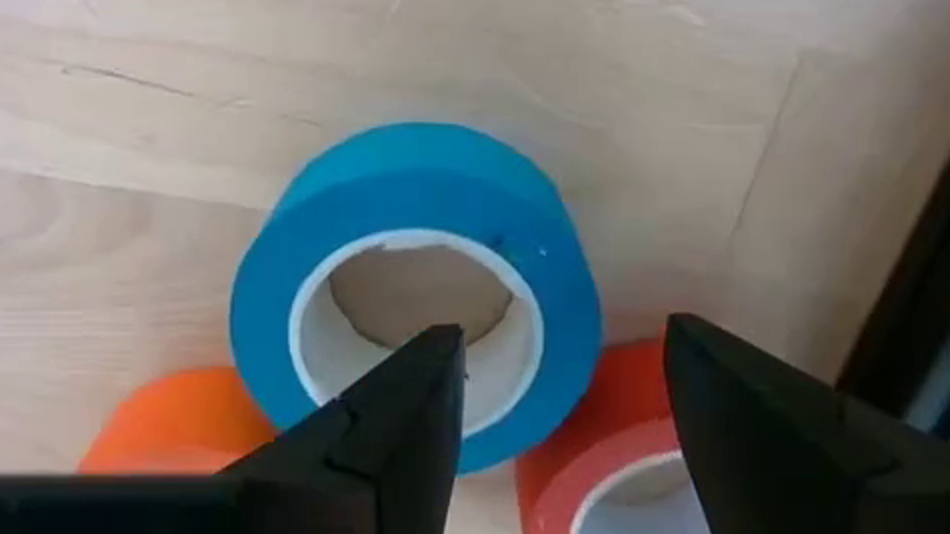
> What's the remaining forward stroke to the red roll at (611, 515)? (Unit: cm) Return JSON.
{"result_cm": 2.4}
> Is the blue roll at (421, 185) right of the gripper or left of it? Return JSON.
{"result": "left"}
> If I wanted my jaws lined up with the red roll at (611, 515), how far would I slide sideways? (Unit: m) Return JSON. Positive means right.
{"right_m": 0.016}
